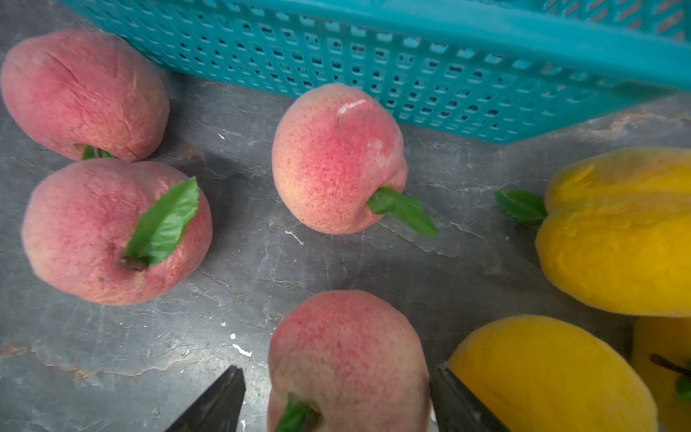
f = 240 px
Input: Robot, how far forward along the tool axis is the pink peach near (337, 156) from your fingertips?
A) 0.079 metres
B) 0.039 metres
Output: B) 0.039 metres
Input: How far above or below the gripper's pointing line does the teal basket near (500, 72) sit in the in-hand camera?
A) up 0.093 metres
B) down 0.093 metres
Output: A) up 0.093 metres
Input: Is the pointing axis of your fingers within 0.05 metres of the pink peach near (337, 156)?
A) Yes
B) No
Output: B) No
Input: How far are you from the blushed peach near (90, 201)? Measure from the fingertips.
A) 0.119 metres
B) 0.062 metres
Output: A) 0.119 metres
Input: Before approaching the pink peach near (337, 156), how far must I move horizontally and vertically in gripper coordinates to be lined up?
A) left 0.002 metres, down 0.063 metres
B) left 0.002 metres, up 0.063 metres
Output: B) left 0.002 metres, up 0.063 metres
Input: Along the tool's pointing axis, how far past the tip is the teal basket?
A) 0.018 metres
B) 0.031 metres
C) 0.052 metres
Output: C) 0.052 metres
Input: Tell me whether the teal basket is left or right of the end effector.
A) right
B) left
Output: A) right
